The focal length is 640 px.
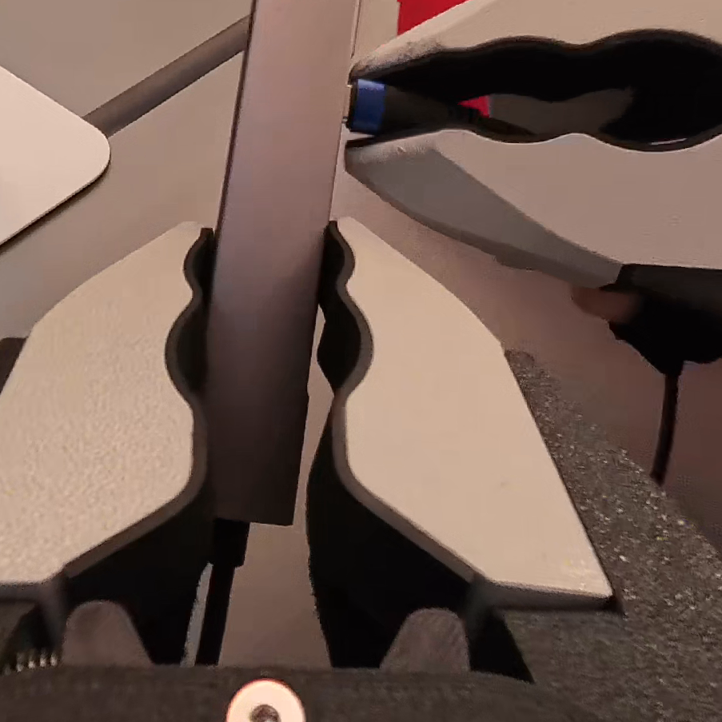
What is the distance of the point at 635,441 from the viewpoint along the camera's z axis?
0.905 feet

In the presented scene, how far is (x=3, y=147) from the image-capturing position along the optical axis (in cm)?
30.0

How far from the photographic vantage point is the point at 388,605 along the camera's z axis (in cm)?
7.7

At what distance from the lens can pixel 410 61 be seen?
12.2cm

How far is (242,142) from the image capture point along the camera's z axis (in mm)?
115

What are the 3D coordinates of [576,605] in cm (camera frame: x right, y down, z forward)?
(1.9, 2.3, 7.0)

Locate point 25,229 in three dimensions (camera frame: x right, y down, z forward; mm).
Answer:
(-161, -63, 279)

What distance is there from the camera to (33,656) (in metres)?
0.06

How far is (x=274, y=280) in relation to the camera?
0.385ft

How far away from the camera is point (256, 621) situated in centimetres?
22.0

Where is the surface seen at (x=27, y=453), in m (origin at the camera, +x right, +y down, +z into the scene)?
(-0.040, 0.011, 0.073)

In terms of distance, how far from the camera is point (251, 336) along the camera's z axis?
117 millimetres
